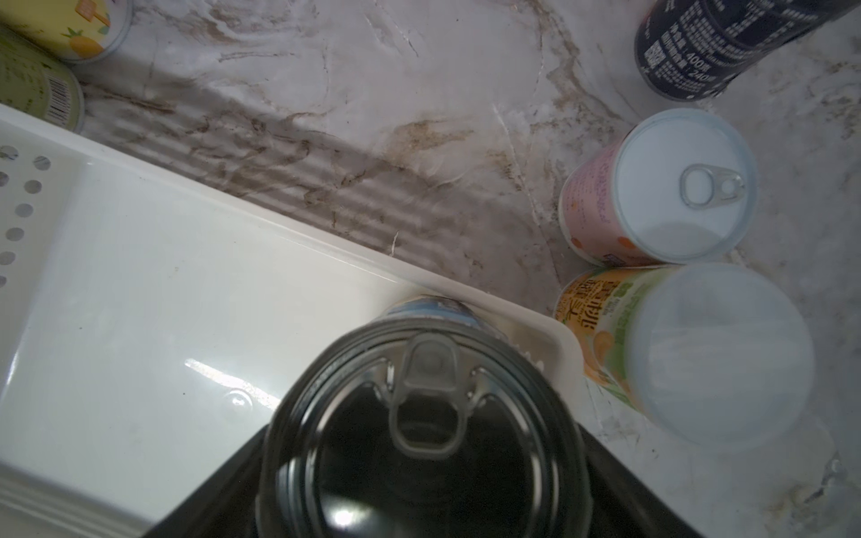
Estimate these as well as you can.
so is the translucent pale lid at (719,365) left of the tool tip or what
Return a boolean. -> false
